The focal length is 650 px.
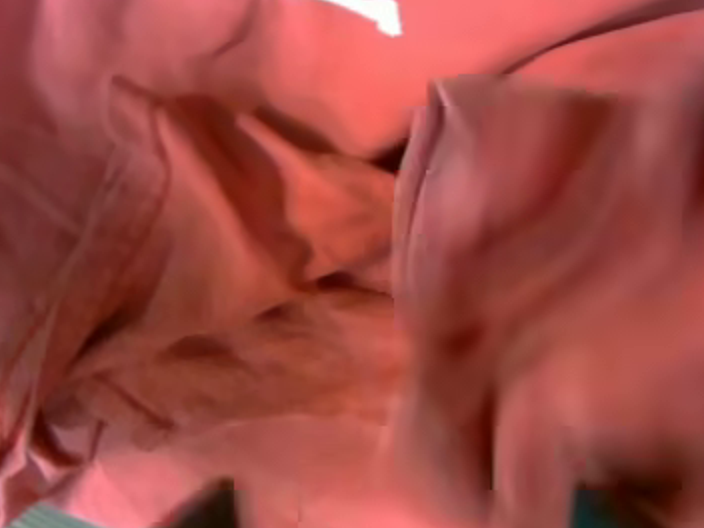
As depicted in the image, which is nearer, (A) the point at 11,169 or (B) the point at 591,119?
(B) the point at 591,119

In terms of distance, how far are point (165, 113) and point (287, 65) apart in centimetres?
4.0

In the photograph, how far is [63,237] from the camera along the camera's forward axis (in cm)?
24.2

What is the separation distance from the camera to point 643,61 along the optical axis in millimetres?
136

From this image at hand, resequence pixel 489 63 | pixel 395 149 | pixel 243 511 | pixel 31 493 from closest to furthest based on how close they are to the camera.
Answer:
pixel 489 63 → pixel 395 149 → pixel 243 511 → pixel 31 493

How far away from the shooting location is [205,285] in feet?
0.684

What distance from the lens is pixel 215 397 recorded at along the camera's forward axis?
23.0cm

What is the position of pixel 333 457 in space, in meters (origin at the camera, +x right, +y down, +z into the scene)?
(-0.006, 0.066, 0.222)

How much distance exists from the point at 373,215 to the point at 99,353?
111 mm

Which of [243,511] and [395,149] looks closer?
[395,149]

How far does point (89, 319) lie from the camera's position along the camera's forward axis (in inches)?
9.02

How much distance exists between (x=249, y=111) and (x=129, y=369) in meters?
0.102

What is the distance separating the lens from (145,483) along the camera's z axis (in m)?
0.276

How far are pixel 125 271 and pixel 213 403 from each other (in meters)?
0.054

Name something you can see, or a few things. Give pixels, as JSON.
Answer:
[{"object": "red cloth", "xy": [647, 275]}]

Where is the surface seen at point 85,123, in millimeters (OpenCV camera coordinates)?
(-92, -49, 236)

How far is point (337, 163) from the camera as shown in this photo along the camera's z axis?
19.1cm

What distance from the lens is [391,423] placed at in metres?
0.207
